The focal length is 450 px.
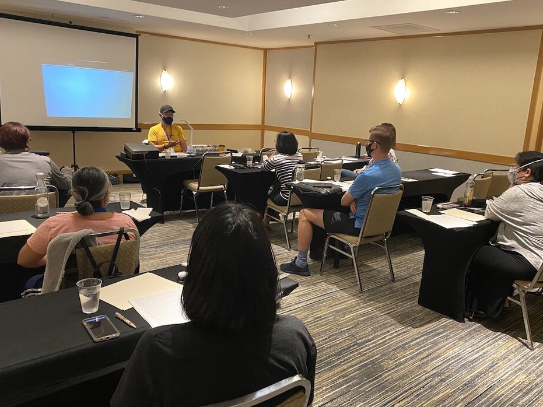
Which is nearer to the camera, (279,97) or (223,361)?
(223,361)

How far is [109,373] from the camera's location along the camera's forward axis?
5.00ft

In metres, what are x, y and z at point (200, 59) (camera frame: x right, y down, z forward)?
(-1.33, -2.70, 8.38)

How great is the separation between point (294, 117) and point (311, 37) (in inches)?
72.3

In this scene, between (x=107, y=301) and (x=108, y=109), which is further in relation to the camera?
(x=108, y=109)

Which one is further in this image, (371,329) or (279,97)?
(279,97)

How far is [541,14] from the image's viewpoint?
4741 millimetres

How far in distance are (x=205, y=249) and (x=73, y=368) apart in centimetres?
64

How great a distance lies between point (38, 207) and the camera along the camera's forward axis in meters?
2.63

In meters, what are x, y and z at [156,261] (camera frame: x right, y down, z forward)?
(-1.04, 0.52, 4.06)

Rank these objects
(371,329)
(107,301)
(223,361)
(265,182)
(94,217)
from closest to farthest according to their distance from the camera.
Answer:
(223,361) → (107,301) → (94,217) → (371,329) → (265,182)

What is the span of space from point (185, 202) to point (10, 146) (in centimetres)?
257

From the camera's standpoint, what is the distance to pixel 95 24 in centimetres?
705

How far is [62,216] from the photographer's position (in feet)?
6.84

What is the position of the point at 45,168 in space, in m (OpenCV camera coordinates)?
(-1.71, -0.26, 3.40)

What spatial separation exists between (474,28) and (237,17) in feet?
10.5

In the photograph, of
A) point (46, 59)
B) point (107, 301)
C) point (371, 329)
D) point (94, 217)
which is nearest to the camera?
point (107, 301)

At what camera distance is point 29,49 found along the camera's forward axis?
21.3 ft

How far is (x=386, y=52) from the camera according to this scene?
22.8 ft

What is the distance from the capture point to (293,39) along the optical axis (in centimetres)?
787

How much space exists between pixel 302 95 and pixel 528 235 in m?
6.23

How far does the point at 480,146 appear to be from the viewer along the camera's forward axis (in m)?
5.96

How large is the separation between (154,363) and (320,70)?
7.65 m
